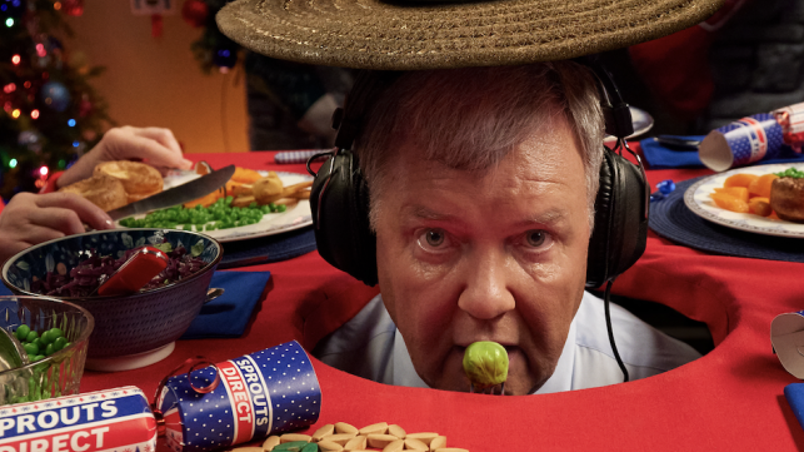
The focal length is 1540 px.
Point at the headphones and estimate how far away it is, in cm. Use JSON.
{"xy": [355, 193], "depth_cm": 100.5}
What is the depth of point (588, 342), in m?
1.191
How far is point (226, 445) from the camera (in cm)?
82.3
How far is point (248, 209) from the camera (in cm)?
121.8
